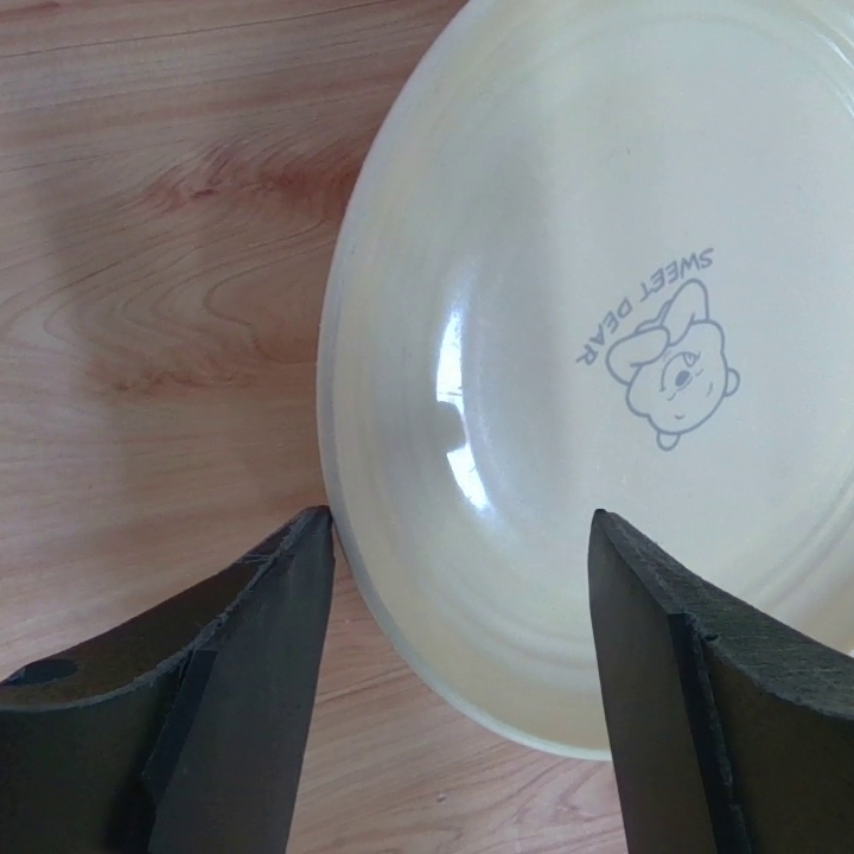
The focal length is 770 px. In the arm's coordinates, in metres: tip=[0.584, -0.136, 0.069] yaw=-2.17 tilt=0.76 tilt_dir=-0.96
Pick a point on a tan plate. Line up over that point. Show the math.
Tan plate: at (682, 268)
Spot straight below the gripper: (413, 490)
Gap right in the image ≈ 0.075 m
Gap up in the image ≈ 0.053 m
Image right, in the arm's axes = (cos(yaw), sin(yaw)) = (cos(-2.17), sin(-2.17)) = (-0.564, -0.826)
Image up, in the arm's axes = (-sin(yaw), cos(yaw)) = (0.826, -0.564)
Move = gap right · image right + gap up · image up = 0.075 · (-0.564, -0.826) + 0.053 · (0.826, -0.564) = (0.001, -0.092) m
Target = tip + move = (0.584, -0.136) + (0.001, -0.092) = (0.585, -0.228) m
Distance to move = √(0.001² + (-0.092)²) = 0.092 m
Lined up before moving (within 0.02 m)? 0.092 ≥ 0.02, so no
